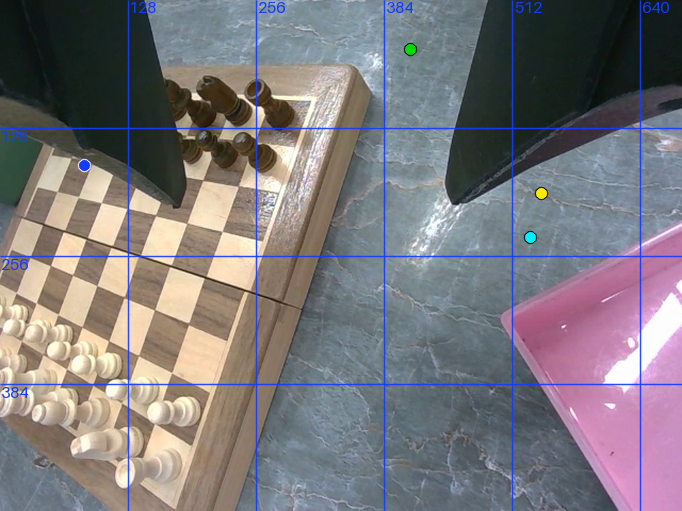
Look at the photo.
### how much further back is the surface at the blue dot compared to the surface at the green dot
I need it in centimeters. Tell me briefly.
Looks like 6.7 cm.

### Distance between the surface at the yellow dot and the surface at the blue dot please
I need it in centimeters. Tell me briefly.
It's about 32.6 cm.

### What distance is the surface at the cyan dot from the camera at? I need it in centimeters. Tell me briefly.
22.6 cm, roughly.

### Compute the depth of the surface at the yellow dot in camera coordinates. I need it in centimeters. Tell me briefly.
It's 22.9 cm away.

